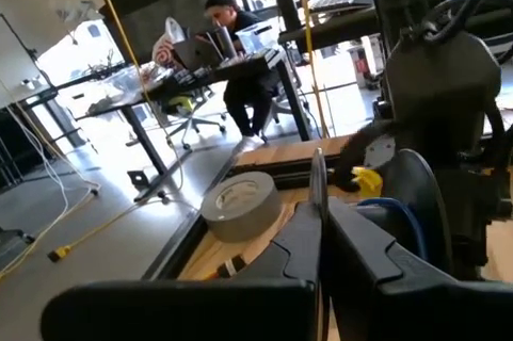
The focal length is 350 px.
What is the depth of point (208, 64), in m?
2.335
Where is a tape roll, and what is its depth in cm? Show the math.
Position in the image: (241, 205)
Edge pixels: (207, 222), (277, 192)
Span in the image = √((277 − 207)² + (222 − 192)²) = 76 px
True span ≈ 12.8 cm
Distance = focal length × true span ÷ span in the image = 350 × 12.8 ÷ 76 = 58.9 cm
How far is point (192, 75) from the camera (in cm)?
220.5
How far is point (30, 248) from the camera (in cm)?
268.2
